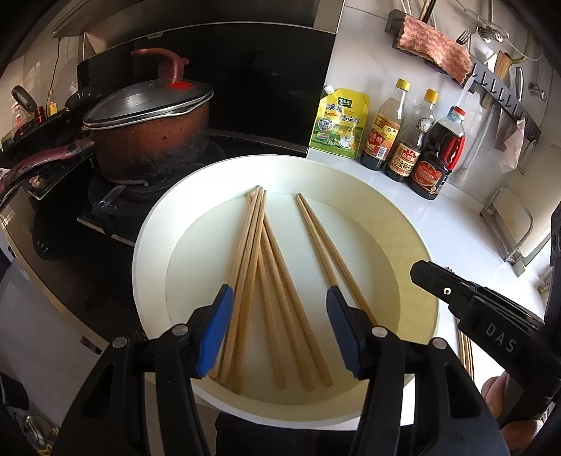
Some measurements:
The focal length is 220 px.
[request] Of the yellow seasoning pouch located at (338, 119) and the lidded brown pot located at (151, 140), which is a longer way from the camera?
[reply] It's the yellow seasoning pouch.
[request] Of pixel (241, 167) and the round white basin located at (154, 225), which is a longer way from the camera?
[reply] It's pixel (241, 167).
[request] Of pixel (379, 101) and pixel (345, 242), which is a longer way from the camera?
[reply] It's pixel (379, 101).
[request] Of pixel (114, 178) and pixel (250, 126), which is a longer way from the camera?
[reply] It's pixel (250, 126).
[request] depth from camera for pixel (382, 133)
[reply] Around 41.1cm.
